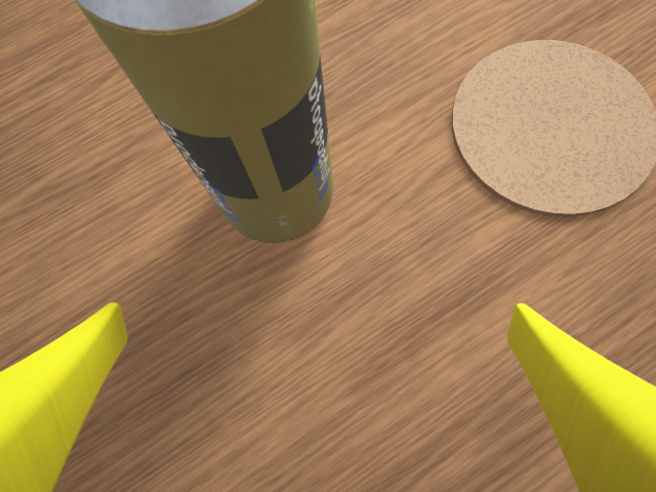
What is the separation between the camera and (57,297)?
0.212m

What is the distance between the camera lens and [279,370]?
0.645 feet

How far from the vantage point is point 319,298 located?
0.205 m

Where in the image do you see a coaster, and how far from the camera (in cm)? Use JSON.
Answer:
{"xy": [555, 128], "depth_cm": 22.0}

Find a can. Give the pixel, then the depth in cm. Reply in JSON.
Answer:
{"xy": [234, 100], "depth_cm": 11.4}

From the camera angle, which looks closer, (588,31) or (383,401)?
(383,401)

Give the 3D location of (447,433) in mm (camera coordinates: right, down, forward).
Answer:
(47, 73, 185)

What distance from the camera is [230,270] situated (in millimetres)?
212

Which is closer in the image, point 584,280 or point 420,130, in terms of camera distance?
point 584,280

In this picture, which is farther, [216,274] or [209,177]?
[216,274]

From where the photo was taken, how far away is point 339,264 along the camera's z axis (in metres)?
0.209

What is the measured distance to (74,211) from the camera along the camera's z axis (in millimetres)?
225

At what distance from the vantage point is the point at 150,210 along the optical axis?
22.3 cm

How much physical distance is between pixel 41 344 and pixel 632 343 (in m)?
0.248

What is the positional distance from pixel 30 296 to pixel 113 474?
0.285ft

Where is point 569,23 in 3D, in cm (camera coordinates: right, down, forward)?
(12.4, -11.4, 24.4)

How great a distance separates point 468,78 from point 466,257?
0.091 m

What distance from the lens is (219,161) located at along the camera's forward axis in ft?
0.460

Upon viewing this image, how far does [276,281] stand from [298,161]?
0.233 feet
